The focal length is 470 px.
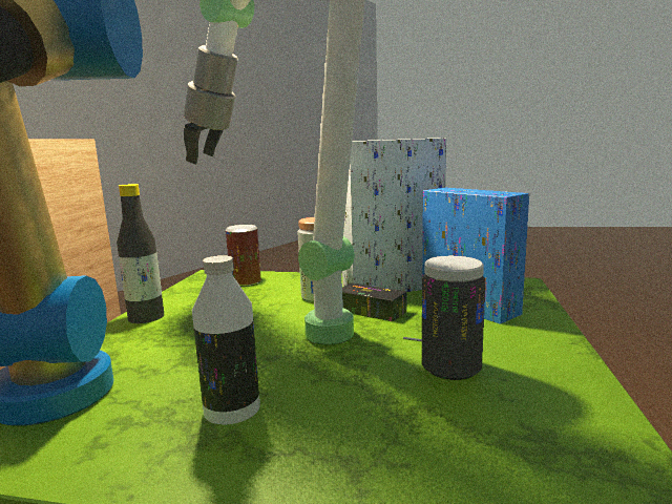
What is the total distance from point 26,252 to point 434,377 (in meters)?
0.478

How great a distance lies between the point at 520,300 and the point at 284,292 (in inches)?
17.25

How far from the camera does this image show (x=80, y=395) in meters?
0.525

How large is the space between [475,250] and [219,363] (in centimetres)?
45.2

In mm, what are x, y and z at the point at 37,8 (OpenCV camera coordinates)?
(-240, -195, 373)

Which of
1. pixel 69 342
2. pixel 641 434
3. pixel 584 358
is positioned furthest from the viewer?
pixel 584 358

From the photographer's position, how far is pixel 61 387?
0.514 meters

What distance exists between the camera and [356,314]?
79.5 centimetres

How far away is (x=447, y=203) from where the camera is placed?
0.776 m

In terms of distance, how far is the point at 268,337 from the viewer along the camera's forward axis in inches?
28.14

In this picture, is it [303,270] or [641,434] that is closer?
[641,434]

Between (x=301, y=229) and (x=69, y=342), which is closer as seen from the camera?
(x=69, y=342)

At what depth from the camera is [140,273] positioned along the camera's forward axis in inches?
30.37

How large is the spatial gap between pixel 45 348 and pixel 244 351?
0.218 m

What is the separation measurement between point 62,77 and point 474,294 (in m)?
0.482

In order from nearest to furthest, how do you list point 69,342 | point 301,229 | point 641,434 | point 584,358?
point 641,434 → point 69,342 → point 584,358 → point 301,229

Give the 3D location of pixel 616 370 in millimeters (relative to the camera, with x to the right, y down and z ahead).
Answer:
(1169, 492, 1937)

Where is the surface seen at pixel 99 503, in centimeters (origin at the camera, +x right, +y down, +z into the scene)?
(-19.9, 21.2, 39.1)

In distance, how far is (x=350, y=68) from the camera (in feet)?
1.913

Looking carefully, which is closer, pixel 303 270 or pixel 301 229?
pixel 303 270

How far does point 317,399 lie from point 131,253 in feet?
1.376

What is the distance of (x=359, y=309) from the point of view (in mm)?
789

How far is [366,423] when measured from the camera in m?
0.489
